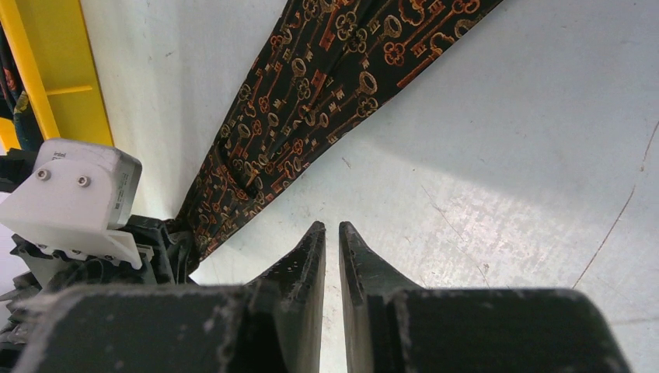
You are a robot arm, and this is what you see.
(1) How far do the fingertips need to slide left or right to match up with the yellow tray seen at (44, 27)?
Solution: 253 millimeters left
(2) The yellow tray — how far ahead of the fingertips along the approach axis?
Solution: 214 millimeters
